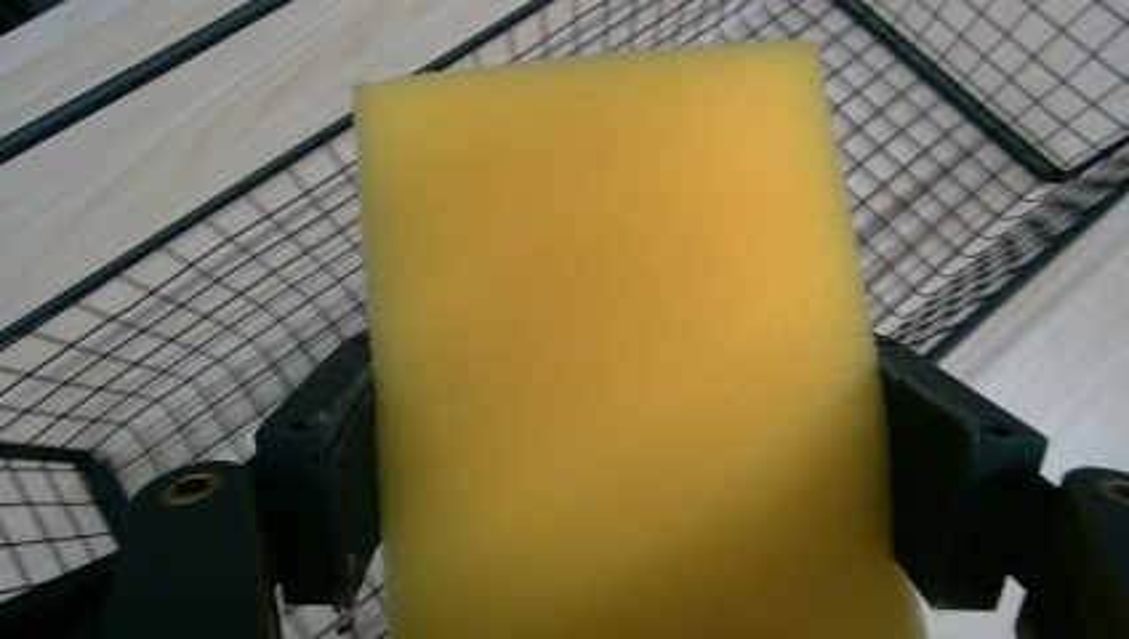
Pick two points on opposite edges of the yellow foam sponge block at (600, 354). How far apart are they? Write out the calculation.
True size ≈ 6.8 cm
Opposite edges: (377, 369), (869, 337)
Size in pixels = √((869 − 377)² + (369 − 337)²) = 493 px
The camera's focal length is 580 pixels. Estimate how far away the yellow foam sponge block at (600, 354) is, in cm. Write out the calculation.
Distance from the camera = focal length × true size ÷ size in pixels = 580 × 6.8 ÷ 493 = 8.0 cm
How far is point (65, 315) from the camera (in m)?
0.22
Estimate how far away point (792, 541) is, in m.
0.08
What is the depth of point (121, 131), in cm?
24.7
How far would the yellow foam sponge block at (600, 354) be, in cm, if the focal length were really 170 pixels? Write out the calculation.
Distance from the camera = focal length × true size ÷ size in pixels = 170 × 6.8 ÷ 493 = 2.3 cm
